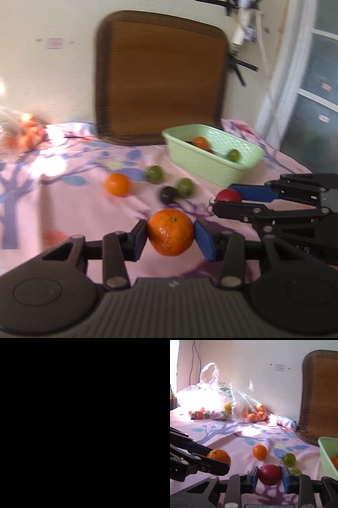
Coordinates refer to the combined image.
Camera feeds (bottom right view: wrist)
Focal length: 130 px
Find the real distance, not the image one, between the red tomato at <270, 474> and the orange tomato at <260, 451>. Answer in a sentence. The vector from the red tomato at <270, 474> to the orange tomato at <260, 451> has a length of 0.13 meters.
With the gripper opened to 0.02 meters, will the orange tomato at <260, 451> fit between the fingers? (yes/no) no
